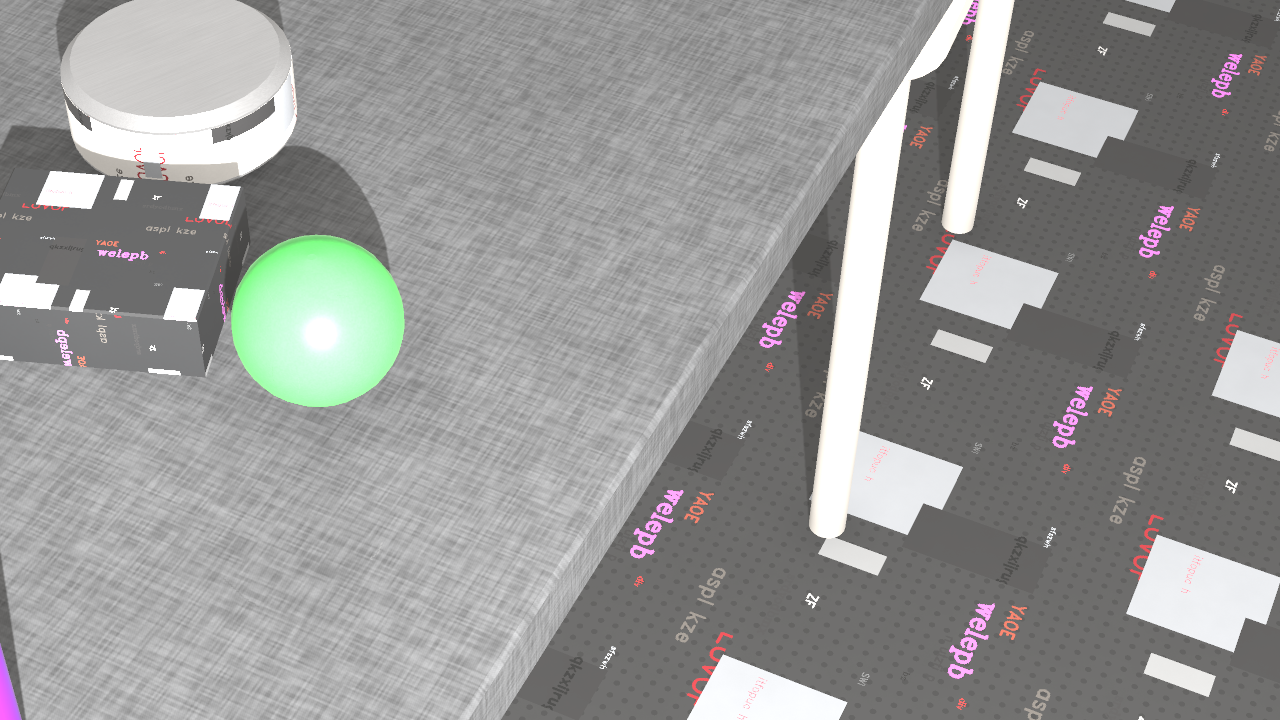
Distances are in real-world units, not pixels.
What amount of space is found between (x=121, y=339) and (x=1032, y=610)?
1.02 metres

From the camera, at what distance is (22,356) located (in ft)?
2.44

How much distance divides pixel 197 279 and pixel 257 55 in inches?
4.55

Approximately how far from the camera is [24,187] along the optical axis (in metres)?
0.77

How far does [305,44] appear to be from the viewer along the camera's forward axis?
878 millimetres

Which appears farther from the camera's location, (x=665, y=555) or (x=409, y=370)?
(x=665, y=555)

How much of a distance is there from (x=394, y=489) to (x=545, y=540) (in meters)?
0.05

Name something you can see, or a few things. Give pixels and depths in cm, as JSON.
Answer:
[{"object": "box", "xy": [117, 270], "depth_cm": 73.9}, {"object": "can", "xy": [180, 90], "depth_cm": 79.8}]

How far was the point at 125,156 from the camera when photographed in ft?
2.62

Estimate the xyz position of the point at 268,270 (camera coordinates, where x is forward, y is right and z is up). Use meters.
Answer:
(0.704, -0.119, 0.029)

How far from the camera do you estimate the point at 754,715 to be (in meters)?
1.54

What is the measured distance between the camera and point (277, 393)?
0.71m

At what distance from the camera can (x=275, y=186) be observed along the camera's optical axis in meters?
0.81

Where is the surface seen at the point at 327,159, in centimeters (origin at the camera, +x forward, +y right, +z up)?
(82.7, -11.8, 7.6)

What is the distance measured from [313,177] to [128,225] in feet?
0.28

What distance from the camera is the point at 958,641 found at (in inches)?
62.88

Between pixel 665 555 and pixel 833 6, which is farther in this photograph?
pixel 665 555

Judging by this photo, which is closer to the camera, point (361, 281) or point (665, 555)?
point (361, 281)
